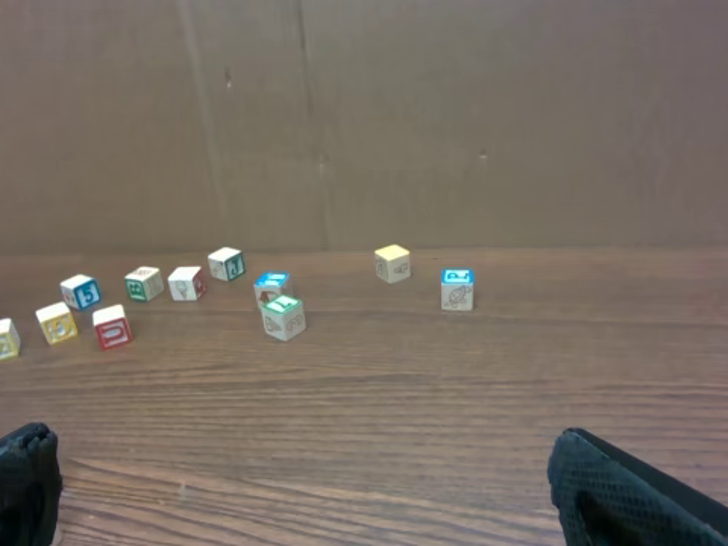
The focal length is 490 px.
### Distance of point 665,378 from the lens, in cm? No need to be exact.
38 cm

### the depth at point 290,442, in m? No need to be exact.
0.35 m

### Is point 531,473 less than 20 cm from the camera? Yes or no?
no

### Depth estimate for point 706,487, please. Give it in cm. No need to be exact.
30 cm

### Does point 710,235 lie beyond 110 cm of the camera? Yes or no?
no

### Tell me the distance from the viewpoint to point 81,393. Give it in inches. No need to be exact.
16 in

